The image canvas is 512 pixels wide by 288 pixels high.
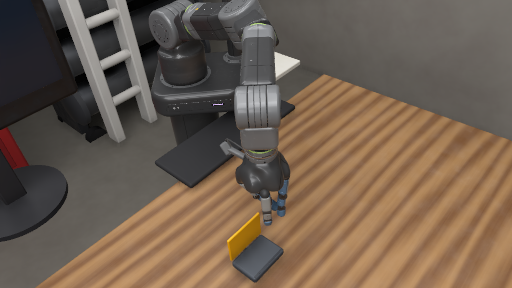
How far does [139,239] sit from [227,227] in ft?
0.691

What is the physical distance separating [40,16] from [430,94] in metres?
2.087

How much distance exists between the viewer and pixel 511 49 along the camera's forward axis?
1.964m

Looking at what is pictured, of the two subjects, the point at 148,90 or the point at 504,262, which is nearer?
the point at 504,262

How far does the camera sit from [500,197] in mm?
1003

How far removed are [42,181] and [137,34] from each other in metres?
1.476

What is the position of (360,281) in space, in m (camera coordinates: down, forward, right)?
(0.287, 0.854, 0.218)

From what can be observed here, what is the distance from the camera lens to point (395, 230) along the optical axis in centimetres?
94.7

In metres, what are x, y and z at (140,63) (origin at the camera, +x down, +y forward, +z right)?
(-0.455, 2.309, -0.652)

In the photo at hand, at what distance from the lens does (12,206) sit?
1042mm

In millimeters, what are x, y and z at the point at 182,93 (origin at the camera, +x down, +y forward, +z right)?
(-152, 1227, -221)

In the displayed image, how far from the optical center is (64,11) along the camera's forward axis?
1.942 m

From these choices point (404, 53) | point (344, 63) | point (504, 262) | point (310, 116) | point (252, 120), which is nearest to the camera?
point (252, 120)

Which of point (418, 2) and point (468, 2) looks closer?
point (468, 2)

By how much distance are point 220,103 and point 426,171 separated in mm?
613

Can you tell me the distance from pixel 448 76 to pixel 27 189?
6.849 feet

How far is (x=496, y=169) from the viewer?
1.076m

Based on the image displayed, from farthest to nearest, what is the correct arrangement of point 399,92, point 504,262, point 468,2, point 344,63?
point 344,63
point 399,92
point 468,2
point 504,262

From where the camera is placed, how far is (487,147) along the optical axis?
1.143 m

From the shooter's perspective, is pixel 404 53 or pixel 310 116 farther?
pixel 404 53

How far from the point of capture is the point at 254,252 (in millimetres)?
904

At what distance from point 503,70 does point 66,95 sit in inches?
78.67

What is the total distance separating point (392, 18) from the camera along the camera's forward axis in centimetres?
228.8
